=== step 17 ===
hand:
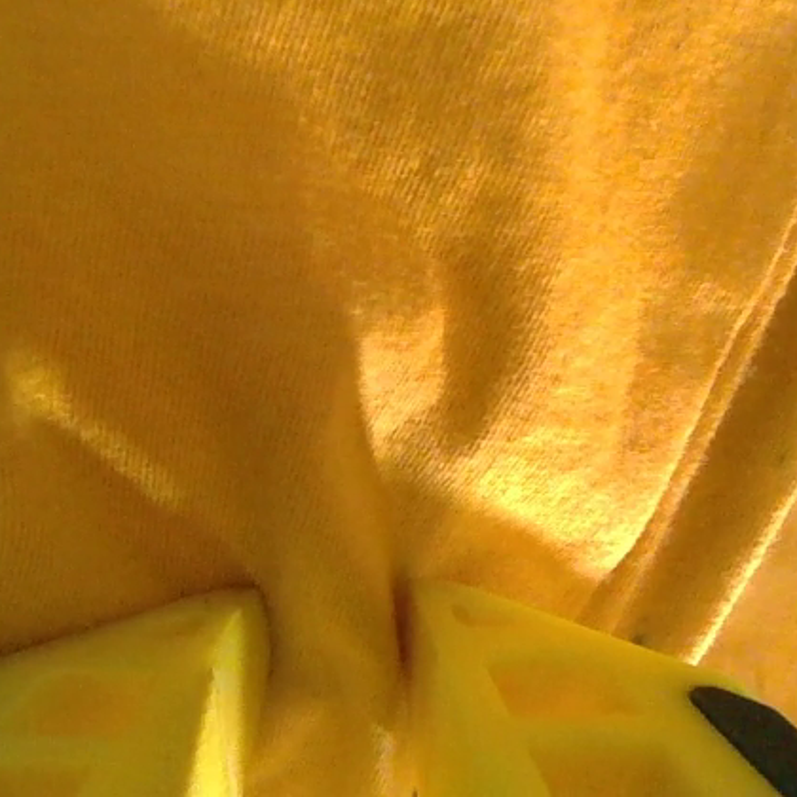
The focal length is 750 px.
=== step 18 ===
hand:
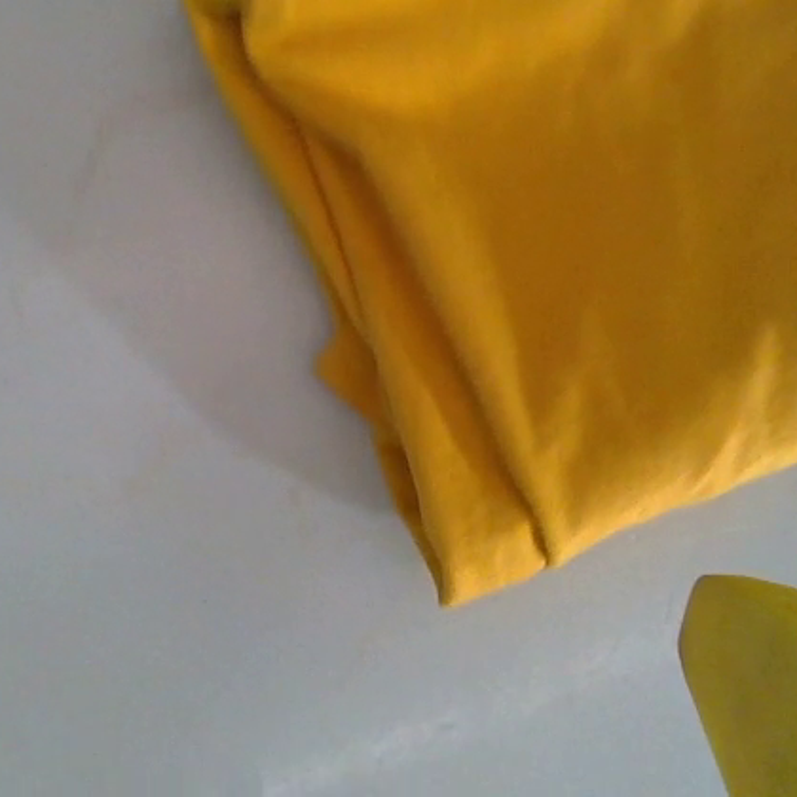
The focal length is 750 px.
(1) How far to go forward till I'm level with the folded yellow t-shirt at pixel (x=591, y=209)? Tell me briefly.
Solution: 0.149m along the approach axis.
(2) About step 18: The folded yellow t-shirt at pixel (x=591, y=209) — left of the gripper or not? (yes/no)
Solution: no
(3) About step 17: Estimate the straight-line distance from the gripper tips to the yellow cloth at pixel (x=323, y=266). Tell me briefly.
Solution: Looks like 0.047m.
